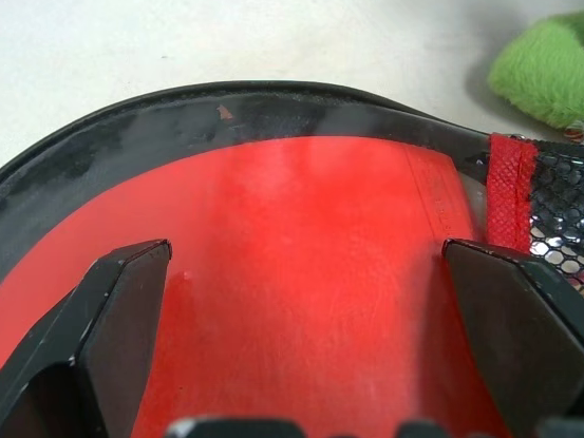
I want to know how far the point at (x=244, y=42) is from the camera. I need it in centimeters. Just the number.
18.5
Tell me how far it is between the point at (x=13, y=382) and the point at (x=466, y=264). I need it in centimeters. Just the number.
8.9
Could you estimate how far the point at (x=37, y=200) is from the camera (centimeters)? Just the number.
11.6
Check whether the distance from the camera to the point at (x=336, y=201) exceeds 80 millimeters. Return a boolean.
True
